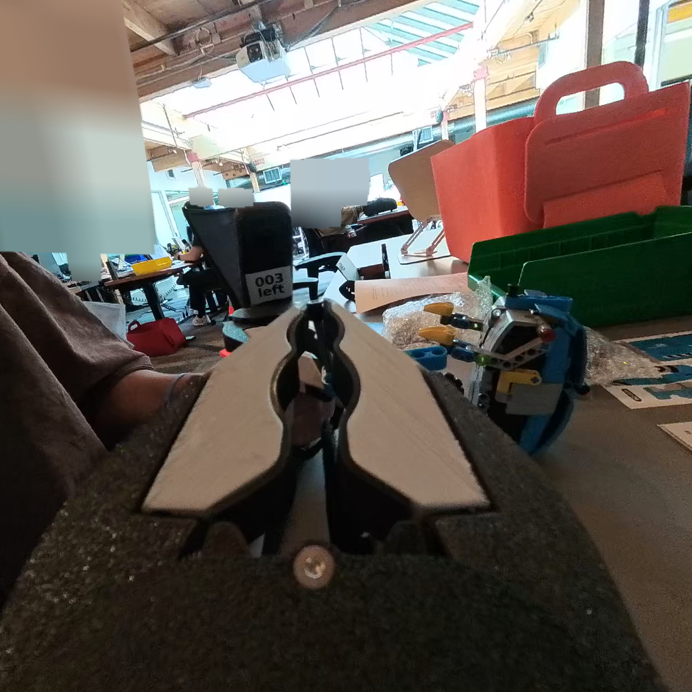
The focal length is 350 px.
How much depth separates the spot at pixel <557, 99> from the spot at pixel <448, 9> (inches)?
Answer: 160.3
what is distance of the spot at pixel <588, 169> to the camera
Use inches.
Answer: 23.2
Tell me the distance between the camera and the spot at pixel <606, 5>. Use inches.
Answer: 163.0
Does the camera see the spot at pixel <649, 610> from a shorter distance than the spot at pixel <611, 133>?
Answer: Yes.
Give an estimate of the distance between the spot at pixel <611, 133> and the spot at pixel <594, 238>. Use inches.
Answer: 6.0
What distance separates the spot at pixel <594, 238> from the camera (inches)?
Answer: 24.1
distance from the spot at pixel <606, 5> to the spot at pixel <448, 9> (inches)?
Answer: 68.7
